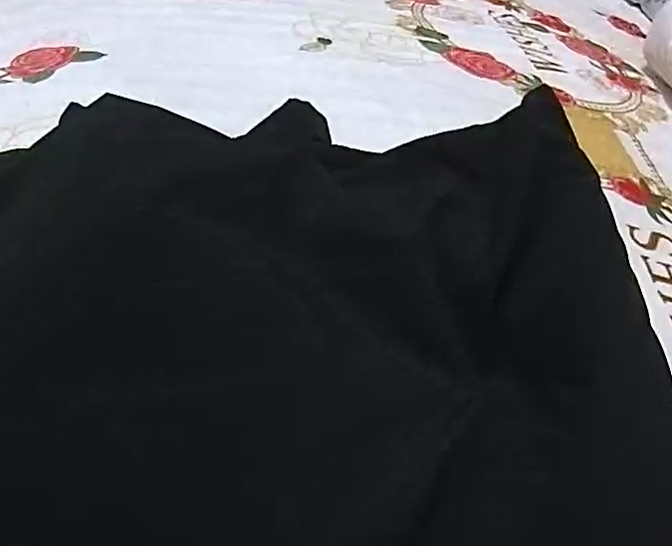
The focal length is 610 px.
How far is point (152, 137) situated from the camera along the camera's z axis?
0.879 ft

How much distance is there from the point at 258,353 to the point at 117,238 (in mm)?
70

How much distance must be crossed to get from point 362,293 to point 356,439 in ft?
0.23

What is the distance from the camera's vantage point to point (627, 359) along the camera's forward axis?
0.724ft

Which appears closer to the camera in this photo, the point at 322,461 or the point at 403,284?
the point at 322,461

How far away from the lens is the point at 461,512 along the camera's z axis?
0.18 m

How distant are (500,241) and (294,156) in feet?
0.34

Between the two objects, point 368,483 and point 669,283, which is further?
point 669,283

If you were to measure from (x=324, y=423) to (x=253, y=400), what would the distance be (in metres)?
0.02

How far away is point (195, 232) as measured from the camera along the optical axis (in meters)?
0.23

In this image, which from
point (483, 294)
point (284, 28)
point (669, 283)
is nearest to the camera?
point (483, 294)

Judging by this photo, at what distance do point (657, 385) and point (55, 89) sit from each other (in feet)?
1.93

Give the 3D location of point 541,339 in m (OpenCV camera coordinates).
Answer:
(0.082, 0.023, 0.233)

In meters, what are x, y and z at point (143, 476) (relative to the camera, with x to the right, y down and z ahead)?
(-0.056, 0.059, 0.164)

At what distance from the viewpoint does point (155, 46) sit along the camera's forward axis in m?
0.66

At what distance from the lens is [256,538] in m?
0.16

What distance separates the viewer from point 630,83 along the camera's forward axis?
32.00 inches

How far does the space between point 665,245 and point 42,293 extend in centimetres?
51.3

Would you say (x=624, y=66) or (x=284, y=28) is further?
(x=624, y=66)

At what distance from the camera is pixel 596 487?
7.54 inches

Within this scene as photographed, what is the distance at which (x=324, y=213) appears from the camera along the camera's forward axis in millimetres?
267

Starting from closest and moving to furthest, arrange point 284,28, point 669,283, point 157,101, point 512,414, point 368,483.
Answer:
point 368,483 → point 512,414 → point 669,283 → point 157,101 → point 284,28

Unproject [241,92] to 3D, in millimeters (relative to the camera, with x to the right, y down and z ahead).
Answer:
(-87, -181, 582)
